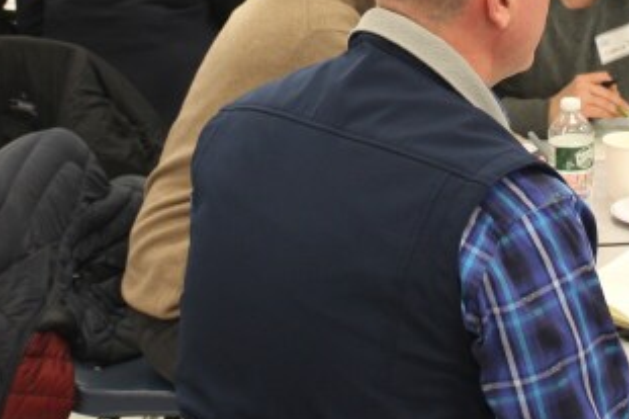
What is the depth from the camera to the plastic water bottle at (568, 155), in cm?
266.2
